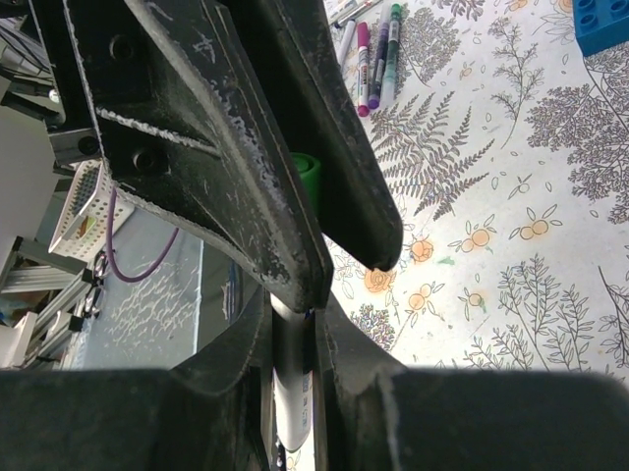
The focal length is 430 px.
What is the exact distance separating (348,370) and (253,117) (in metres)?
0.051

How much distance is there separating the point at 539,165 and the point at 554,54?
0.299 feet

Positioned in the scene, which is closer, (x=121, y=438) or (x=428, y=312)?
(x=121, y=438)

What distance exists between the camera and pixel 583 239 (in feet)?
0.798

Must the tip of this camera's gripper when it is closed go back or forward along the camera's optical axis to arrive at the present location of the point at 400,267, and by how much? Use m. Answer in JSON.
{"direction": "forward", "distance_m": 0.174}

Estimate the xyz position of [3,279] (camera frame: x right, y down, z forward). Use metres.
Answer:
(-1.566, 0.220, 2.052)

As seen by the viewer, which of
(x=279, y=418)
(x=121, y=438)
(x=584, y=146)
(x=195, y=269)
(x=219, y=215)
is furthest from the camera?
(x=195, y=269)

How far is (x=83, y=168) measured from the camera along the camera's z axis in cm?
99.1

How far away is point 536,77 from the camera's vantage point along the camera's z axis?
0.310 m

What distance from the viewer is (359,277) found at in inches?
13.71

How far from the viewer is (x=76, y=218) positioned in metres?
0.801

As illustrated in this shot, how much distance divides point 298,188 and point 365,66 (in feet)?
1.372

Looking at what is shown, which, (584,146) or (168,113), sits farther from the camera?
(584,146)

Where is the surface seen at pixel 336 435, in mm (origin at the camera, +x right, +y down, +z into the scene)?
(3, 27, 57)

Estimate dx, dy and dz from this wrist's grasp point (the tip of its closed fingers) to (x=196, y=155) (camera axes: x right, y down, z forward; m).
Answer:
(-0.022, -0.039, -0.047)

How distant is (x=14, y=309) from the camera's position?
2847mm

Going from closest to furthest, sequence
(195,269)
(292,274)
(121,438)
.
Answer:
1. (121,438)
2. (292,274)
3. (195,269)

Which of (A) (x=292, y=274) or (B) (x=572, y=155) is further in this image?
(B) (x=572, y=155)

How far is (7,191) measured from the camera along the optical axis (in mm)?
2130

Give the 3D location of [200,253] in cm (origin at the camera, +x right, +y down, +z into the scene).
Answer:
(-15.0, 2.4, 55.1)

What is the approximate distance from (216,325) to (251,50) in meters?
0.390

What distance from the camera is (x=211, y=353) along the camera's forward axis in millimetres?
85

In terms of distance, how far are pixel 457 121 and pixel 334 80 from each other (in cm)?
28.0

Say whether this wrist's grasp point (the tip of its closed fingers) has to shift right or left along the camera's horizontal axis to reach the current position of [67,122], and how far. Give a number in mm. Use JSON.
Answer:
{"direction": "left", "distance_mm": 67}

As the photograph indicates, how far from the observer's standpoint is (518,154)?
0.295 metres

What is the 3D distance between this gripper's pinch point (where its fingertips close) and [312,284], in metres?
0.070

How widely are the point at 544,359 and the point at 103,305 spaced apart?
2.304 ft
